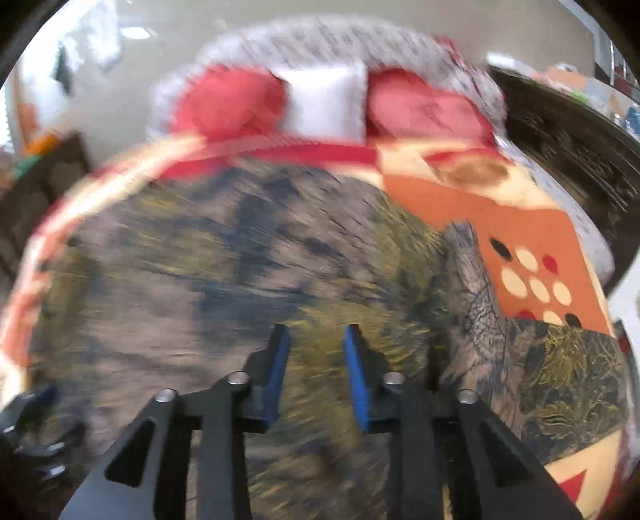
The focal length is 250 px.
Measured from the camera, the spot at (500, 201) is 25.5 centimetres away.
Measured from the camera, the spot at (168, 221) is 19.2 centimetres away.
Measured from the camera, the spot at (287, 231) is 17.7 centimetres away.
